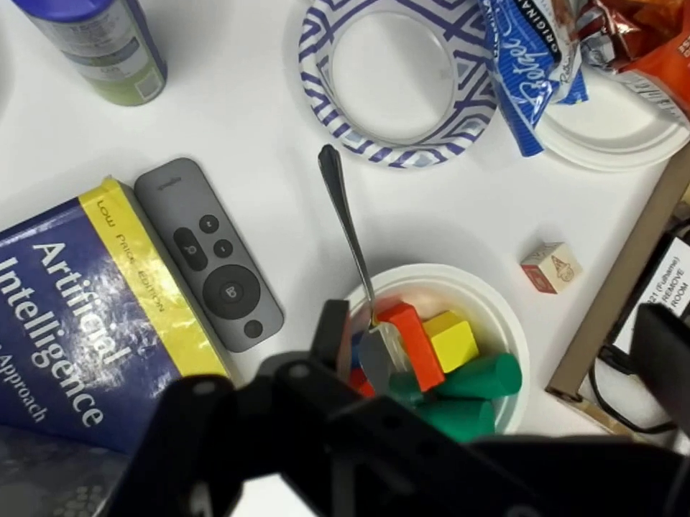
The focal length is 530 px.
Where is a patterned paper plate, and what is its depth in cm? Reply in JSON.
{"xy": [382, 144], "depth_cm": 39.9}
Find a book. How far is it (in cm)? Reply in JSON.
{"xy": [68, 331], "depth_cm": 31.3}
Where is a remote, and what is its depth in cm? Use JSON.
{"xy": [174, 192], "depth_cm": 36.0}
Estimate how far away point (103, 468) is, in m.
0.293
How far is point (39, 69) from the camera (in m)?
0.347
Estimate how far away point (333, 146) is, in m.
0.393
